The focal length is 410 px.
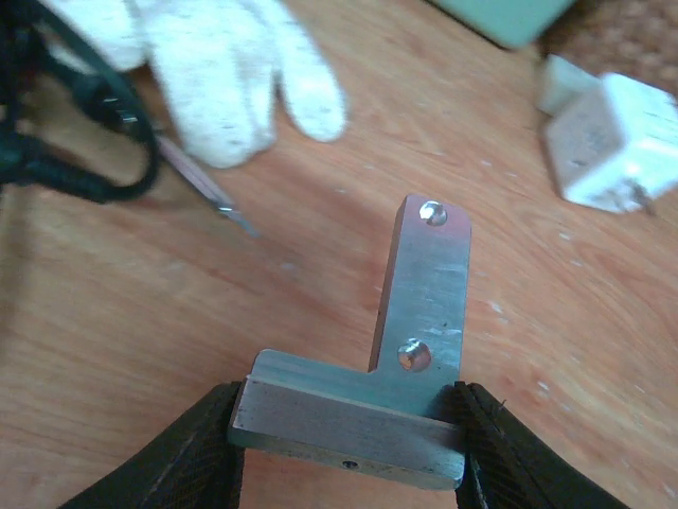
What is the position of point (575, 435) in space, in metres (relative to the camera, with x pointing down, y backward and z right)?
(0.080, -0.187, 0.105)

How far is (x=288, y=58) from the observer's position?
0.616ft

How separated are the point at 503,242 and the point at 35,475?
21.7 centimetres

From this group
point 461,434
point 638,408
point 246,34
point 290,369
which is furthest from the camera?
point 638,408

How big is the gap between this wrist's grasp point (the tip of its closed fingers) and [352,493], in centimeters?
6.7

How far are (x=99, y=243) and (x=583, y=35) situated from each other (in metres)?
0.340

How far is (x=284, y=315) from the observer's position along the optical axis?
0.531 feet

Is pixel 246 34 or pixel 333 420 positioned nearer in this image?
pixel 333 420

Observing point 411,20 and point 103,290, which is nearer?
point 103,290

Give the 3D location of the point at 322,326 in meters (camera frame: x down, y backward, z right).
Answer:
(0.027, -0.166, -0.009)

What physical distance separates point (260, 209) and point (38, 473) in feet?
0.376

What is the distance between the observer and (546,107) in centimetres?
29.5

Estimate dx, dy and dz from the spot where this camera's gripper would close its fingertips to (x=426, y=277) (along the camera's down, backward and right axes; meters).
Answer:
(-0.029, -0.010, 0.020)

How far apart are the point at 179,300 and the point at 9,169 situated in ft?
0.212

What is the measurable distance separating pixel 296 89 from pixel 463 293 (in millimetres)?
136

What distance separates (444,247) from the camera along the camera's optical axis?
4.33 inches

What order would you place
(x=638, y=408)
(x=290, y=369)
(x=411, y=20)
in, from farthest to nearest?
(x=411, y=20) > (x=638, y=408) > (x=290, y=369)

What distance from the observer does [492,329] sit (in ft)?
0.643

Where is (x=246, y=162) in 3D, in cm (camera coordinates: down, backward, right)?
(-4.4, -18.6, -4.5)

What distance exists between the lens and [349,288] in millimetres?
177

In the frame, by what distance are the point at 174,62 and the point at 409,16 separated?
0.197m

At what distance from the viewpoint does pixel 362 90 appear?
0.236 m

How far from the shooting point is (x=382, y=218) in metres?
0.201

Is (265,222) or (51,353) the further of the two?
(265,222)

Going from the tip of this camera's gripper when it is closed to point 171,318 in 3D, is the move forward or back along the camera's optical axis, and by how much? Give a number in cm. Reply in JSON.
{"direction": "forward", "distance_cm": 5.0}

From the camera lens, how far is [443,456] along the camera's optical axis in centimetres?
6.4

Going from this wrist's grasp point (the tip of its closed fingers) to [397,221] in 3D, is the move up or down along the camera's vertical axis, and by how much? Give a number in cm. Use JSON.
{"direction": "up", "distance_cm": 4.4}
